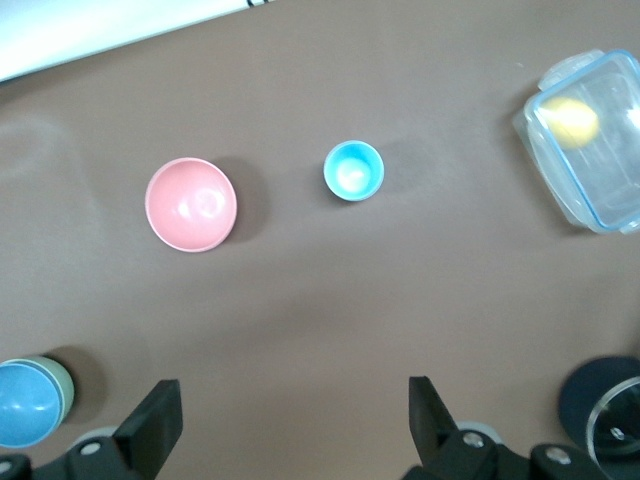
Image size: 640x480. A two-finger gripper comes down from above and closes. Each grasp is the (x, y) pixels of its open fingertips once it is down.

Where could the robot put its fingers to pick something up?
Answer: [[323, 175], [384, 171]]

